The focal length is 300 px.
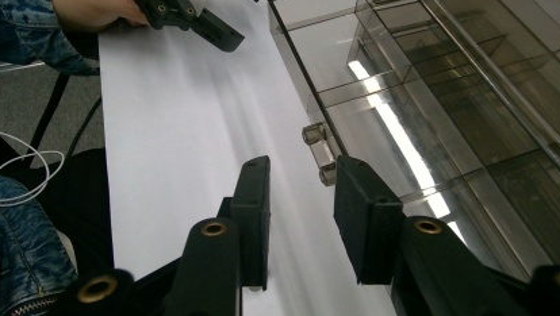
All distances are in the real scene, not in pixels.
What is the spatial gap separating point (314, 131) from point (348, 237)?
0.258ft

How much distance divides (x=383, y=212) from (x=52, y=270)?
0.967 feet

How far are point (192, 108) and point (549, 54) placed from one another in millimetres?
294

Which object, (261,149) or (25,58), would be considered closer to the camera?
(261,149)

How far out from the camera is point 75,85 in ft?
3.651

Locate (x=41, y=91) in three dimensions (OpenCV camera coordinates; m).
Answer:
(-0.899, -0.253, 1.094)

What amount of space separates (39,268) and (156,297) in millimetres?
264

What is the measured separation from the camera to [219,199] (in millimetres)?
227

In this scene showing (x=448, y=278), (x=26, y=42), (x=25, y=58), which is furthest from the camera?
(x=25, y=58)

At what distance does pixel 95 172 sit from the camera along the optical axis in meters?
0.340

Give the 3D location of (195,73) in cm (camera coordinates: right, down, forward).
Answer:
(-8.1, -8.1, 28.1)

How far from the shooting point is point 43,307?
0.227 metres

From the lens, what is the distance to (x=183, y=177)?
0.234 meters

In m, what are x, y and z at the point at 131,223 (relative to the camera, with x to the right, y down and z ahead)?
(-0.110, 0.049, 0.217)

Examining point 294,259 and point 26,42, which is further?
point 26,42

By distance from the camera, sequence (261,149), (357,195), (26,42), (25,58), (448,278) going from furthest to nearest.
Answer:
(25,58), (26,42), (261,149), (357,195), (448,278)

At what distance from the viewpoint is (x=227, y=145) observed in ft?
0.812

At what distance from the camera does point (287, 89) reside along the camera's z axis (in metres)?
0.276

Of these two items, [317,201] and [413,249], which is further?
[317,201]

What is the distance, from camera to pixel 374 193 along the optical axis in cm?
7.6

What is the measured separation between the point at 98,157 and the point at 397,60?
346 millimetres

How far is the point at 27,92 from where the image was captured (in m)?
1.092

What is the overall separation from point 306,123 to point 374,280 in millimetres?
192
